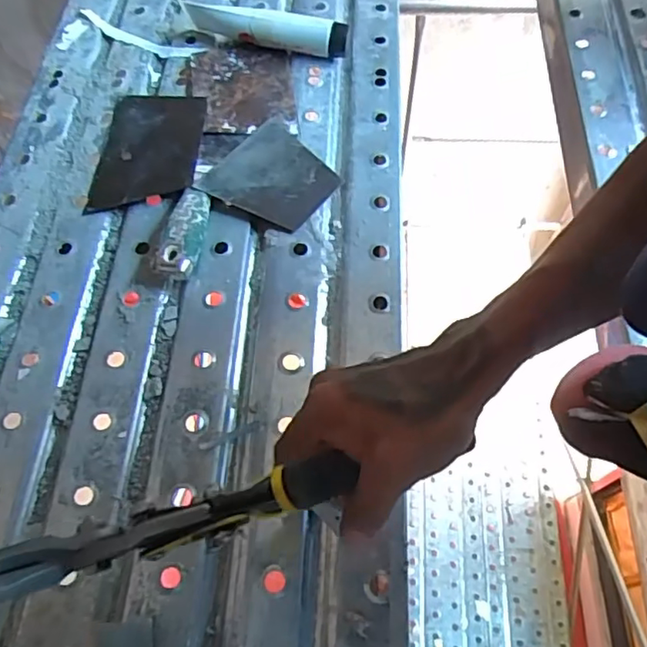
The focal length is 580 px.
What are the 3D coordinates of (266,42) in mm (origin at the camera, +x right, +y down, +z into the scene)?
(-59, -293, 602)

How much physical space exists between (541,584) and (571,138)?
4.244ft

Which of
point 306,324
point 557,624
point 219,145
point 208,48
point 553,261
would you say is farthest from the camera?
point 557,624

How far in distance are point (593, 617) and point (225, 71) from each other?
8.520ft

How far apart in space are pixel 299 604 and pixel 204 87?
1.579 ft

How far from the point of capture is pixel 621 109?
575mm

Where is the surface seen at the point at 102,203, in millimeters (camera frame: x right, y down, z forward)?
(-199, -108, 522)

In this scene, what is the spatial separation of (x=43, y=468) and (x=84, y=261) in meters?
0.180

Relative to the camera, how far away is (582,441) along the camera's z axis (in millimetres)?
407

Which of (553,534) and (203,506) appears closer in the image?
(203,506)

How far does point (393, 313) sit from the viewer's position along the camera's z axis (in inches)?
18.31

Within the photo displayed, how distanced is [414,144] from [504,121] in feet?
0.913

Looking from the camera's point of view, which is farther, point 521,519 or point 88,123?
point 521,519

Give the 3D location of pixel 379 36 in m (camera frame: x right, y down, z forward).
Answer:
(0.060, -0.310, 0.624)

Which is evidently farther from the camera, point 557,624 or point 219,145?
point 557,624

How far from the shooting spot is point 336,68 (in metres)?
0.604

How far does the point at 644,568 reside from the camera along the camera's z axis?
413 millimetres

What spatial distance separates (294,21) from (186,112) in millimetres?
148

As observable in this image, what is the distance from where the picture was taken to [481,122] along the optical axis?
1749 mm

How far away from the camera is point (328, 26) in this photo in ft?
1.941

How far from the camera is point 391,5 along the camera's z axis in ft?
2.136

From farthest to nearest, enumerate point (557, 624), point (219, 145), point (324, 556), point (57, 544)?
point (557, 624)
point (219, 145)
point (324, 556)
point (57, 544)

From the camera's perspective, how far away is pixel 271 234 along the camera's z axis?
1.647 feet
